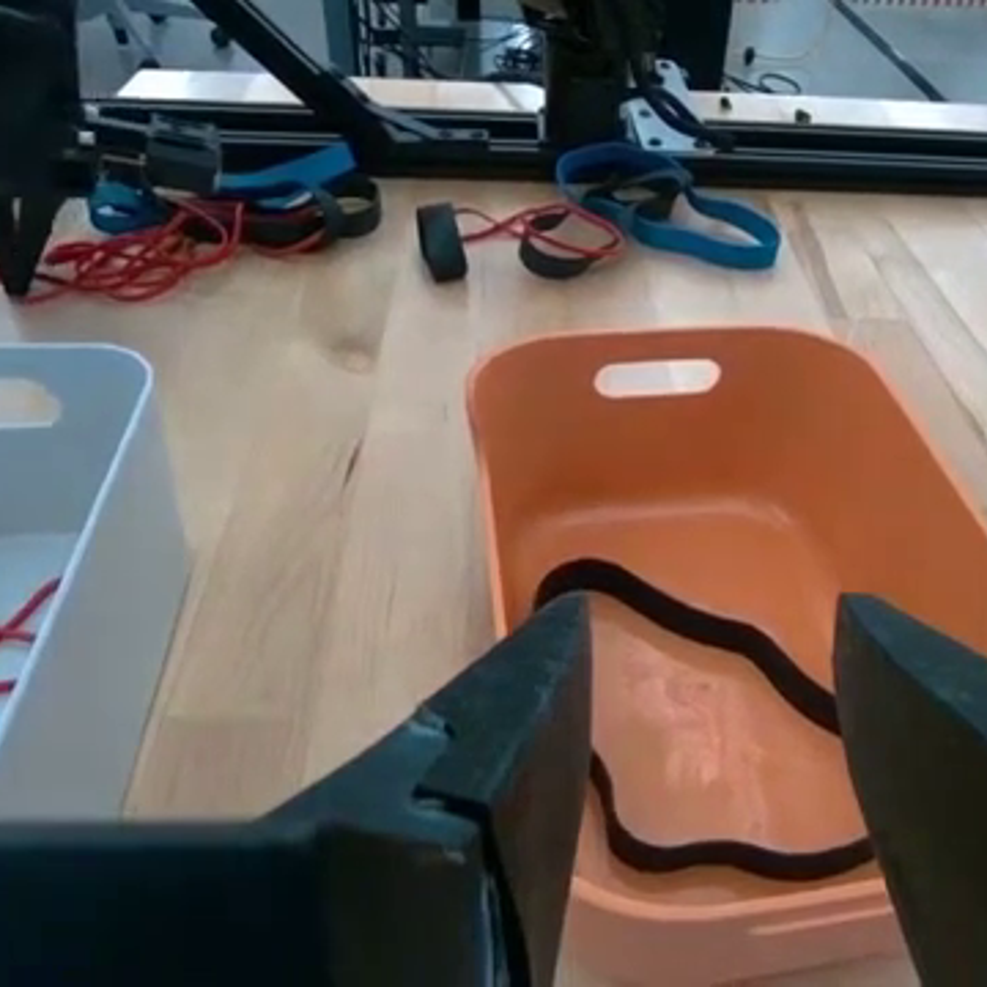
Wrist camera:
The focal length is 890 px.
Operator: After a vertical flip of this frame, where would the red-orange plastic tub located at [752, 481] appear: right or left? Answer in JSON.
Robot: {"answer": "right"}
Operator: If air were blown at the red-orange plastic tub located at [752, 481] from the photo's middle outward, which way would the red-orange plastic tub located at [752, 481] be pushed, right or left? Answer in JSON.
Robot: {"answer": "right"}
